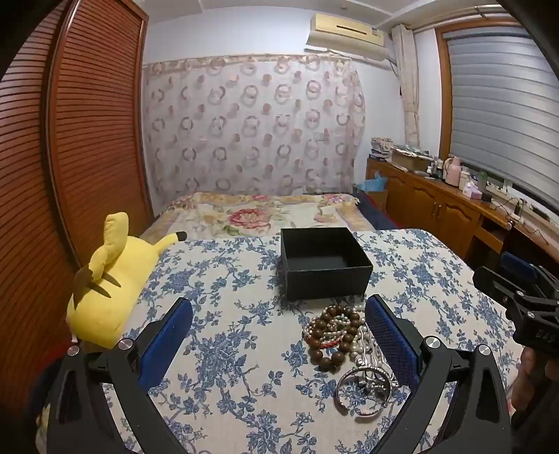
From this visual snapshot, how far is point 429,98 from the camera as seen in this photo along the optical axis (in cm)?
142.9

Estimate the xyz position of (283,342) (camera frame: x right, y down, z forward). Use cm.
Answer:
(0.5, 13.2, 24.7)

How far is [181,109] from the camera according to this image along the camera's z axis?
5.562 feet

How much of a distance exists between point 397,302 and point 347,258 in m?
0.13

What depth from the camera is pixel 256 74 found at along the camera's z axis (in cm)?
165.7

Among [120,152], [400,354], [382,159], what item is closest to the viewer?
[400,354]

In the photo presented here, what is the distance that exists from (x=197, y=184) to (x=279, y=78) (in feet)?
4.55

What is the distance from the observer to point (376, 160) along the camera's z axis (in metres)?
2.05

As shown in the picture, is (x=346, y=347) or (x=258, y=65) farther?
(x=258, y=65)

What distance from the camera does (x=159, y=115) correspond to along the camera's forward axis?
1.67 meters

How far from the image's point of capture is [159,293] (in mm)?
313

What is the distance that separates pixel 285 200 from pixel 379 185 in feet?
3.44

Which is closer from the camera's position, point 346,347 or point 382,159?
point 346,347

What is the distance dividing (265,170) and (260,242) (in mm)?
1828

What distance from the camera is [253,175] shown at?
2.15m

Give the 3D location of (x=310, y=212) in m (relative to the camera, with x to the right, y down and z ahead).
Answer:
(0.195, -0.162, 1.342)

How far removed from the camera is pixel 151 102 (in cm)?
157.9

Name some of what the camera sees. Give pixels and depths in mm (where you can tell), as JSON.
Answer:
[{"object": "brown wooden bead bracelet", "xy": [335, 332]}, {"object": "yellow plush toy", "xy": [105, 297], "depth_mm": 388}]
